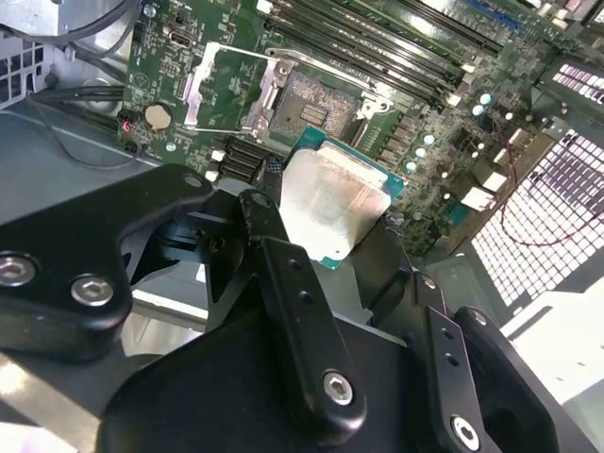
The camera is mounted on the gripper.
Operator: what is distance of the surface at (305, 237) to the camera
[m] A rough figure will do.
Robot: 0.15 m
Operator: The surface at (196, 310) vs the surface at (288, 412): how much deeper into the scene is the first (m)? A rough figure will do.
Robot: 0.15 m
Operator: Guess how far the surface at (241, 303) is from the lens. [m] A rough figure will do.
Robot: 0.09 m
